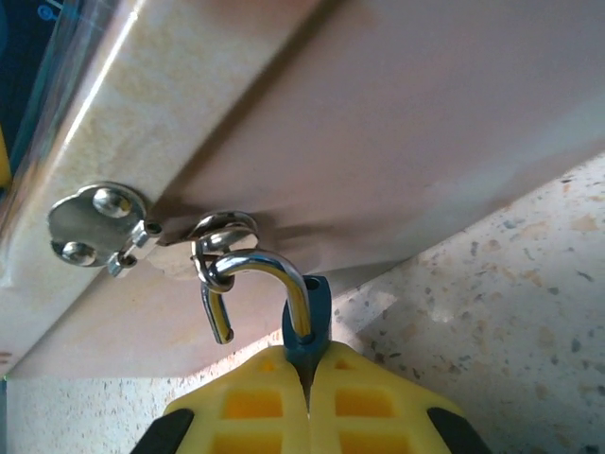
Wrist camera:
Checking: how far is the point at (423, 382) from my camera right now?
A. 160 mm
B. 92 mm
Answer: B
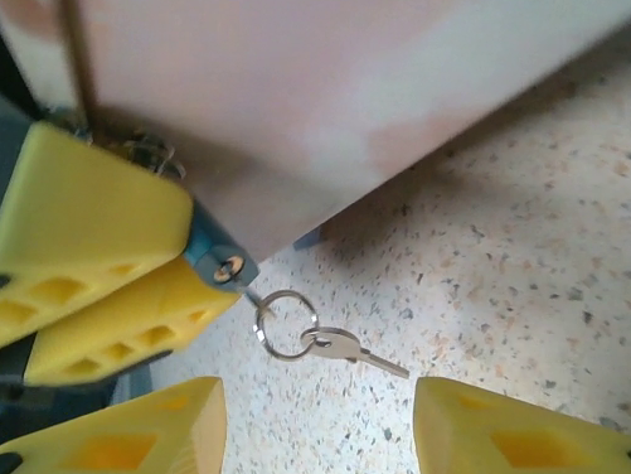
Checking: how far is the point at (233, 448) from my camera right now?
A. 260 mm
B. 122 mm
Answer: A
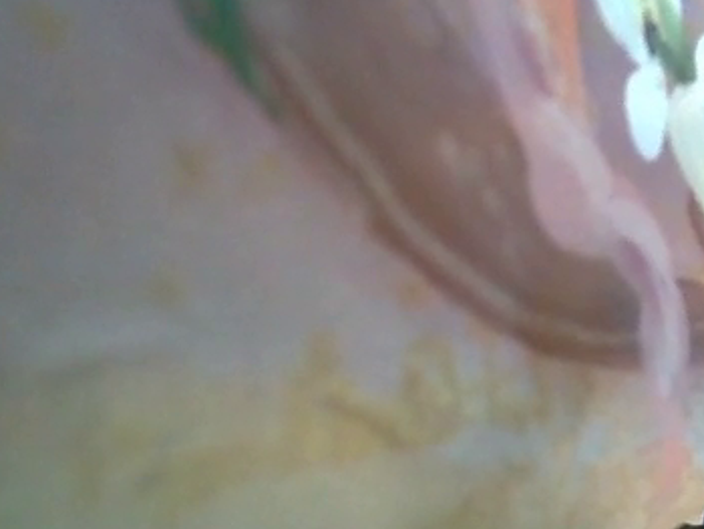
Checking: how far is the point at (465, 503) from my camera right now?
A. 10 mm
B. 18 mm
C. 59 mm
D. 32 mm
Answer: C
